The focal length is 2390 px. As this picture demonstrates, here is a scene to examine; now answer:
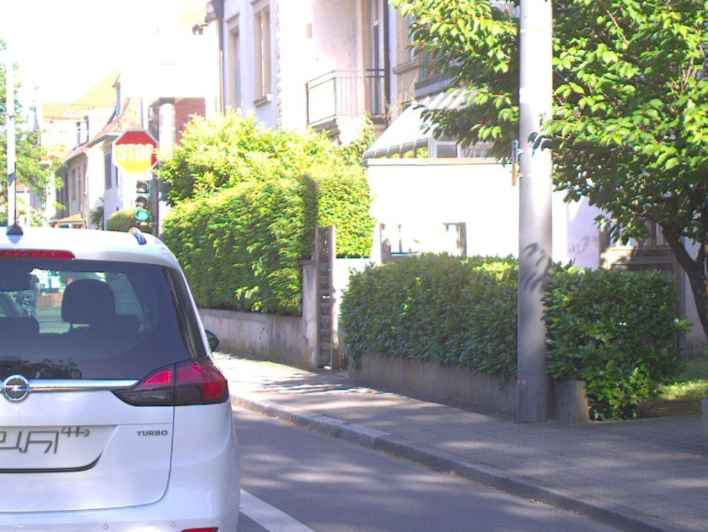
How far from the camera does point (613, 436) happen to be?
1888 cm

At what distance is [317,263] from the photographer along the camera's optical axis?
31719 millimetres

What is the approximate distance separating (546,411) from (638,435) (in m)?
1.50

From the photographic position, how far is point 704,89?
20.2 metres

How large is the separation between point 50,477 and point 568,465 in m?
8.57

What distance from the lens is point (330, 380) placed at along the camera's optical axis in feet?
95.2

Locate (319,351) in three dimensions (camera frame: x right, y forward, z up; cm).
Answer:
(-47, 3197, -113)

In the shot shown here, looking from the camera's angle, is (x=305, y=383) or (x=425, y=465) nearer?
(x=425, y=465)

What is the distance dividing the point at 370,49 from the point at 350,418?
30.5 meters

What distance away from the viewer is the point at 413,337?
26224mm

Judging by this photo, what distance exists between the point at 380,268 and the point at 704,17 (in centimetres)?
831

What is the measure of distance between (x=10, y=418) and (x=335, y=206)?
2267cm

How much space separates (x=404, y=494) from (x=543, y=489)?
3.05 feet

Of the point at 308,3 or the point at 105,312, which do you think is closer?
the point at 105,312

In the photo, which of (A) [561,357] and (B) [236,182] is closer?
(A) [561,357]

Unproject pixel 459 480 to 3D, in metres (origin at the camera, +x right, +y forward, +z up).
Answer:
(0.76, 17.10, -1.52)

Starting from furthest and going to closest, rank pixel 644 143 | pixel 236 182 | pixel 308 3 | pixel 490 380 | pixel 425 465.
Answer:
pixel 308 3
pixel 236 182
pixel 490 380
pixel 644 143
pixel 425 465

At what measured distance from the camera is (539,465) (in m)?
16.9

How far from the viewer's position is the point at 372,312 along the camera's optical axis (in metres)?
28.0

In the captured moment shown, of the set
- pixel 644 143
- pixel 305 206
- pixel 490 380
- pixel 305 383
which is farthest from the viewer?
pixel 305 206

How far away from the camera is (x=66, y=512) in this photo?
8.73 meters

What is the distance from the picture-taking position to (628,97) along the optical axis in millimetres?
20529

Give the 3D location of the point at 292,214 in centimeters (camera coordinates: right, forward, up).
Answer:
(-85, 3312, 71)
